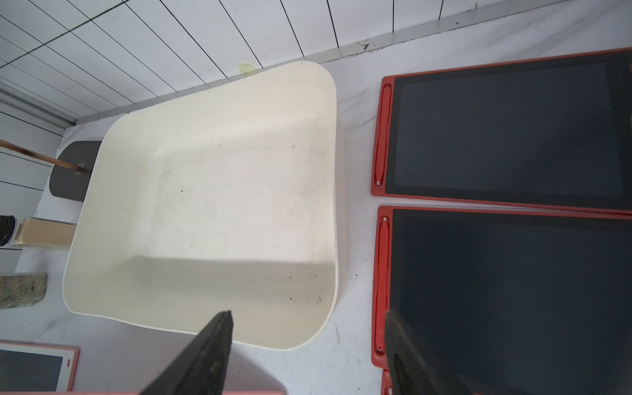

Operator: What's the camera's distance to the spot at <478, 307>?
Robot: ~18.9 cm
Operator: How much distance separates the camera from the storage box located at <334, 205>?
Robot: ~18.0 cm
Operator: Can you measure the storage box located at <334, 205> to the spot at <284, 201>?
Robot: ~10.8 cm
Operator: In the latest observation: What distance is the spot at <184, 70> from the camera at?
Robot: ~40.5 cm
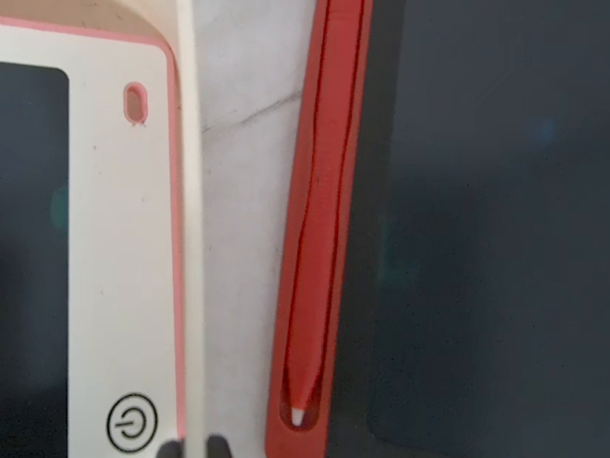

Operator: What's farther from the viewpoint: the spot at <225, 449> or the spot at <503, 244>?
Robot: the spot at <503, 244>
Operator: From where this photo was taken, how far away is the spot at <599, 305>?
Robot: ~14.4 cm
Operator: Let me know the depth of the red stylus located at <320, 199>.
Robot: ~14.1 cm
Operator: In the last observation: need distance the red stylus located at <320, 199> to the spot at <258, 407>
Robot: ~5.5 cm
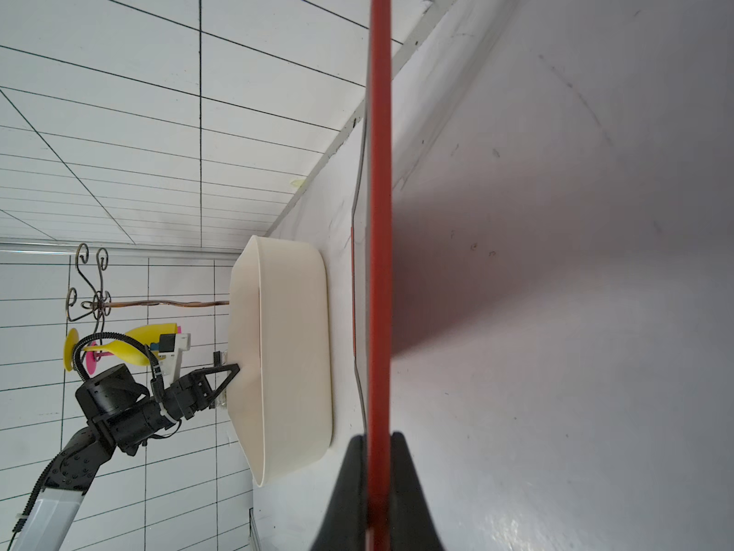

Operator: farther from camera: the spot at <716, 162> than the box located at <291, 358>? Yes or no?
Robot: no
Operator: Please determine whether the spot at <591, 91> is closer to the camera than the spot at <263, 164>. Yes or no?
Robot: yes
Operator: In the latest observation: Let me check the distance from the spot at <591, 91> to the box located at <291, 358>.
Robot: ~30.6 cm
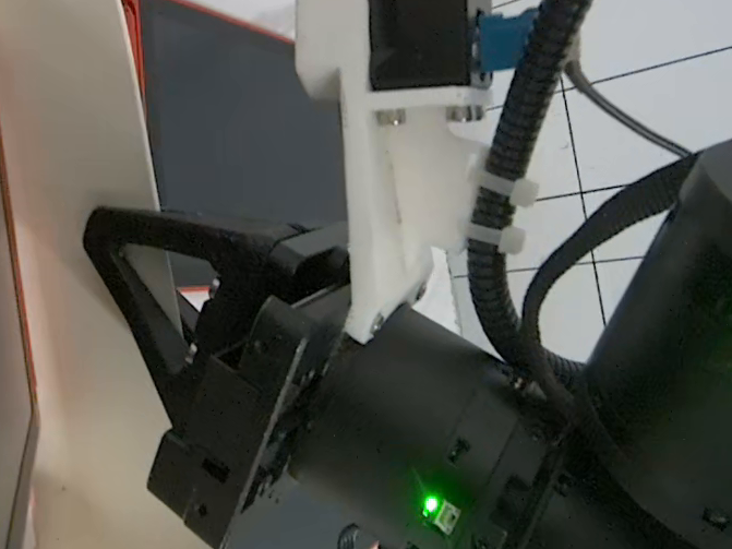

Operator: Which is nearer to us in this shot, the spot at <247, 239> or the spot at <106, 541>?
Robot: the spot at <247, 239>
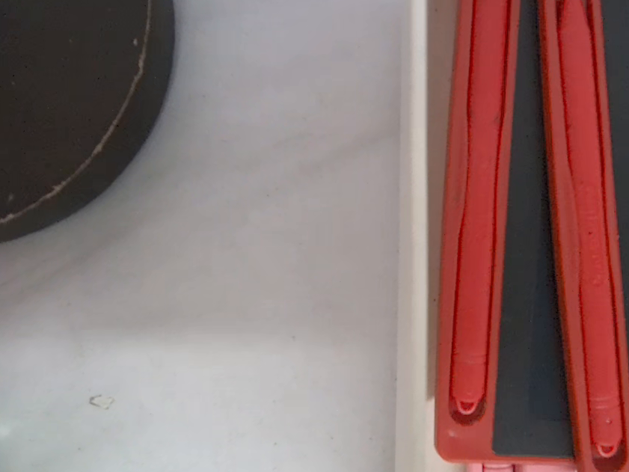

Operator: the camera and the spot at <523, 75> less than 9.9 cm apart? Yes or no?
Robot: no
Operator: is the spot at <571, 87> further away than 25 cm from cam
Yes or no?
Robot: no
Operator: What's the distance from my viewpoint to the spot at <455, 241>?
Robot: ~12.4 cm
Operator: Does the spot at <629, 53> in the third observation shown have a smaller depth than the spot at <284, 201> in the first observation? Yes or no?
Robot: yes
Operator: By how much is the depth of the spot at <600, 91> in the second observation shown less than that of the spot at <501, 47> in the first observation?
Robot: 9.0 cm
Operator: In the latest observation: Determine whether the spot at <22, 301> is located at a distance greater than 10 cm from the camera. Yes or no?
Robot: yes
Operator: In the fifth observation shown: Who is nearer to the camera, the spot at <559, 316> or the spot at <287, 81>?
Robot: the spot at <559, 316>
